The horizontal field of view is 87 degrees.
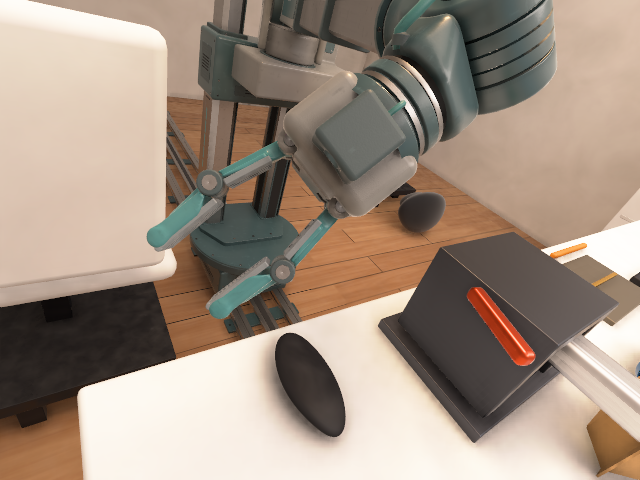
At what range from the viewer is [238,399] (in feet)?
0.98

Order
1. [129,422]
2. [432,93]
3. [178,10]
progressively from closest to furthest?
[432,93]
[129,422]
[178,10]

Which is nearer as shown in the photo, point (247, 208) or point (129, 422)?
point (129, 422)

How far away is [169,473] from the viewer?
0.796 feet

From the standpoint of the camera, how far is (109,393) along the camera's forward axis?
27.5cm

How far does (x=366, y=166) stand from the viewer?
166 millimetres

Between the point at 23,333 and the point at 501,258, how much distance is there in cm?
115.1

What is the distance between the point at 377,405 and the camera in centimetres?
33.0

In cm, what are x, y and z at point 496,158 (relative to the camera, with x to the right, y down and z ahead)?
(150.1, -69.3, 287.8)

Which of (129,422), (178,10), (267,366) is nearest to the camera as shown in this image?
(129,422)

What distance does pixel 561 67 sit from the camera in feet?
7.96

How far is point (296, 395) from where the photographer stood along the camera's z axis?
0.954ft

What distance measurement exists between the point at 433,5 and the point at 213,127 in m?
1.00

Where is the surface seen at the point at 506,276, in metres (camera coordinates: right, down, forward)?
(0.184, 0.036, 0.335)

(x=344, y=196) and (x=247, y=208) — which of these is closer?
(x=344, y=196)

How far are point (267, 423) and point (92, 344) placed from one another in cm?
87.7

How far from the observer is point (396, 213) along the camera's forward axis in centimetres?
241.4

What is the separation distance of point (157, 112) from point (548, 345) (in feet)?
1.86

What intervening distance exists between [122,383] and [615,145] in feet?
9.76

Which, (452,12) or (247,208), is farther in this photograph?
(247,208)

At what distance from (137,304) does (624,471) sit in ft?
3.77

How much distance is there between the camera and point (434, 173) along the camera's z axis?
11.112ft

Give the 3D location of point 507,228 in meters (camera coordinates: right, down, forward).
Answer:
(1.516, -0.093, 2.737)
